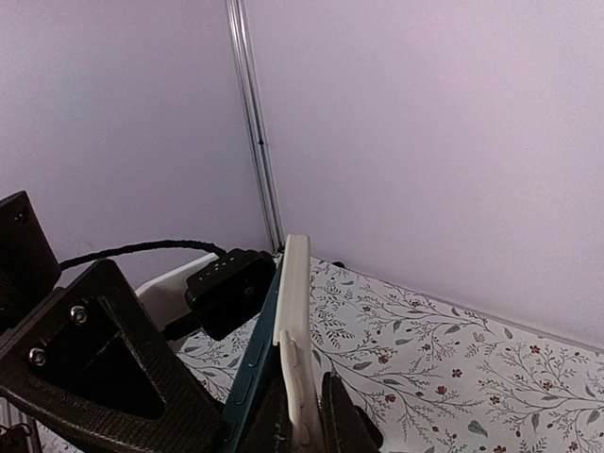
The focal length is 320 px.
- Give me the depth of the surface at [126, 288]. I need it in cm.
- 9.9 cm
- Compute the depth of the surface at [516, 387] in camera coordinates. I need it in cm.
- 35.0 cm
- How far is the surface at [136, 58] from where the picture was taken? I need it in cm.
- 51.1 cm
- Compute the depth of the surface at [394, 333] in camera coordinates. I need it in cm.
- 50.8 cm
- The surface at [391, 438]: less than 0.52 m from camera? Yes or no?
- Yes
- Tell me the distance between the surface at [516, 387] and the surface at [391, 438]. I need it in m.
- 0.198 m
